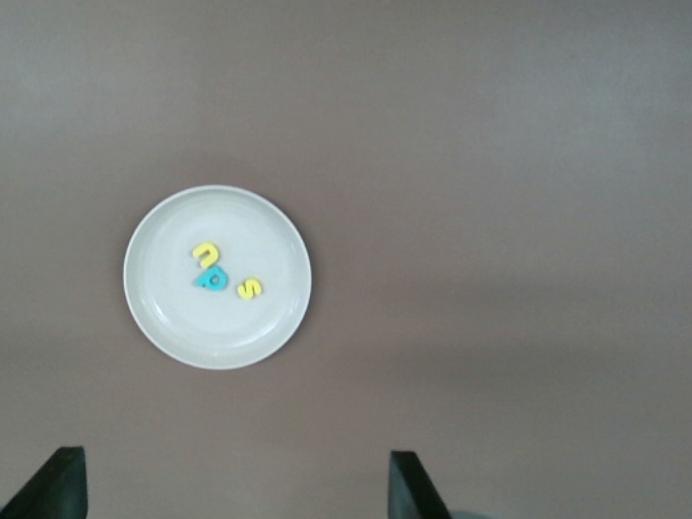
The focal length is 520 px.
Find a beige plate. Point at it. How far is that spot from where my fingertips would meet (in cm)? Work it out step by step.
Where the fingertips would meet: pixel (242, 462), depth ≈ 16.4 cm
Beige plate: pixel (167, 317), depth ≈ 56.7 cm
Ahead = object depth - fingertip depth = 56.7 - 16.4 = 40.3 cm
Right of the fingertips ≈ -10.9 cm
Down from the fingertips ≈ -1.3 cm
Total distance = sqrt(ahead^2 + right^2 + down^2) = sqrt(40.3^2 + (-10.9)^2 + (-1.3)^2) = 41.8 cm
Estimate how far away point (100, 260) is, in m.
0.56
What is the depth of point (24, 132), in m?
0.54
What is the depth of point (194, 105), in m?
0.53
